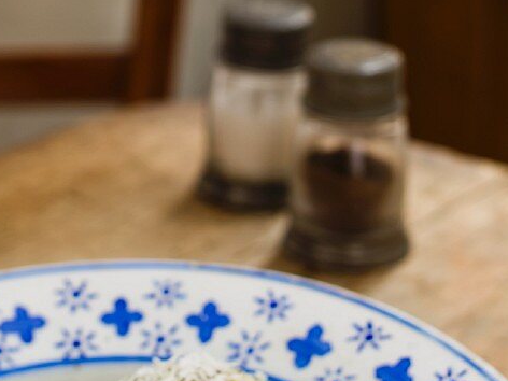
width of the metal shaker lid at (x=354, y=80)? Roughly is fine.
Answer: ~37 mm.
